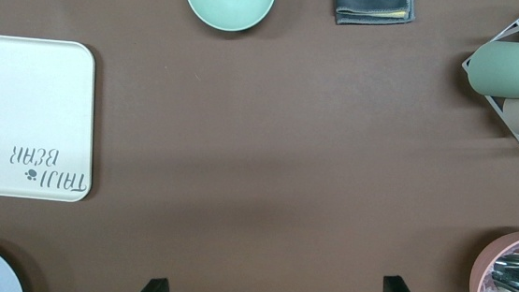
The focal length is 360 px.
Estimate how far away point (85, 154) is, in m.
0.605
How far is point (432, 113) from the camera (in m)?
0.587
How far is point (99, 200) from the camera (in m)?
0.616
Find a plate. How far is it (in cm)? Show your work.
Pixel: (47, 74)
Opposite edges: (47, 39), (47, 198)
Span in pixels = 198 - 39 = 159 px
Real span ≈ 26.6 cm
Depth = focal length × real span / span in pixels = 360 × 26.6 / 159 = 60.2 cm
